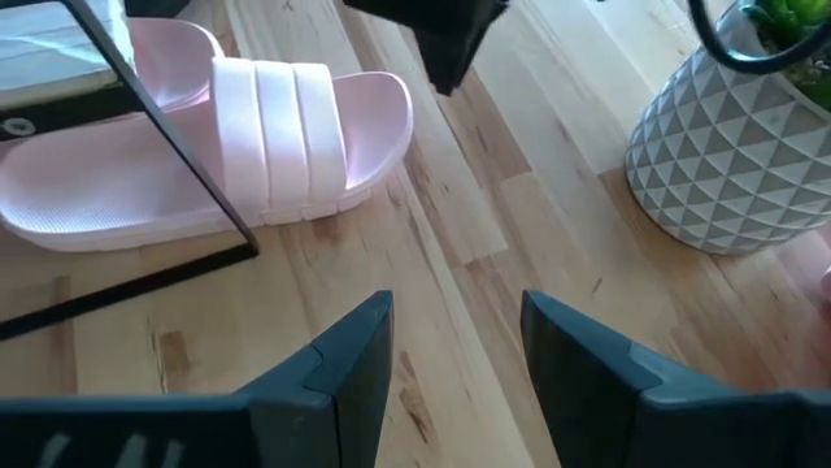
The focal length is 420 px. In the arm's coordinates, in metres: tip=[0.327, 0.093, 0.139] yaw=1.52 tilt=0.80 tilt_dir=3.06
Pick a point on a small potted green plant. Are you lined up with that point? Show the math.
Small potted green plant: pixel (729, 154)
Spot straight below the gripper: (433, 376)
Offset right in the image: about 0.157 m
Offset up in the image: about 0.106 m
Image right, in the arm's axes = (cos(yaw), sin(yaw)) = (cos(1.52), sin(1.52)) = (0.051, 0.999)
Image up, in the arm's axes = (-sin(yaw), cos(yaw)) = (-0.999, 0.051)
Move = offset right * image right + offset up * image up = 0.157 * (0.051, 0.999) + 0.106 * (-0.999, 0.051) = (-0.098, 0.162) m
New position = tip + move = (0.327, 0.093) + (-0.098, 0.162) = (0.229, 0.255) m
Length of the move = sqrt((-0.098)^2 + 0.162^2) = 0.189 m
Lined up (within 0.02 m)? 0.189 >= 0.02, so no
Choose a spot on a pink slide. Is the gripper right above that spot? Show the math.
Pink slide: pixel (299, 135)
Spot straight below the gripper: (433, 376)
Offset right in the image: about -0.079 m
Offset up in the image: about 0.125 m
Image right, in the arm's axes = (cos(yaw), sin(yaw)) = (cos(1.52), sin(1.52)) = (0.051, 0.999)
Image up, in the arm's axes = (-sin(yaw), cos(yaw)) = (-0.999, 0.051)
Move = offset right * image right + offset up * image up = -0.079 * (0.051, 0.999) + 0.125 * (-0.999, 0.051) = (-0.129, -0.073) m
New position = tip + move = (0.327, 0.093) + (-0.129, -0.073) = (0.198, 0.020) m
Length of the move = sqrt((-0.129)^2 + (-0.073)^2) = 0.148 m
Lined up (within 0.02 m)? 0.148 >= 0.02, so no
